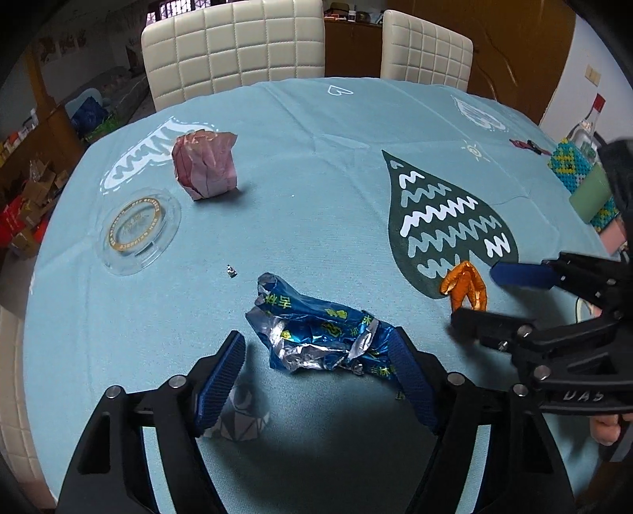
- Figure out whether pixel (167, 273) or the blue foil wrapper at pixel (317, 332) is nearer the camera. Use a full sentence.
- Checking the blue foil wrapper at pixel (317, 332) against pixel (167, 273), the one with less depth is the blue foil wrapper at pixel (317, 332).
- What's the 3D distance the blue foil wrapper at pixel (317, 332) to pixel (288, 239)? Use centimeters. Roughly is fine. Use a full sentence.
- Between the blue foil wrapper at pixel (317, 332) and pixel (288, 239), the distance is 8 centimetres.
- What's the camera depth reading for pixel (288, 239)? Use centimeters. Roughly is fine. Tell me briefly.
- Looking through the camera, pixel (288, 239) is about 17 centimetres away.
